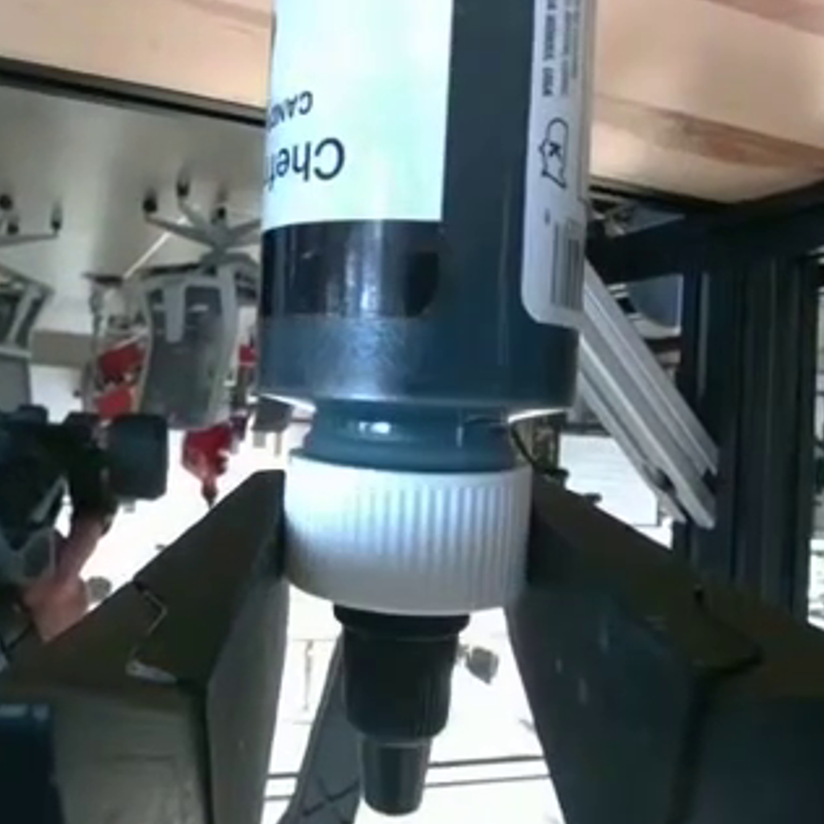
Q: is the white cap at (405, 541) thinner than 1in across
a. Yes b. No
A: a. Yes
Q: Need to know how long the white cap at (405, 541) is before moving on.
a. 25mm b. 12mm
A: a. 25mm
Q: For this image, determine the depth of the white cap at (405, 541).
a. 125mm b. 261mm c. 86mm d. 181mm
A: c. 86mm
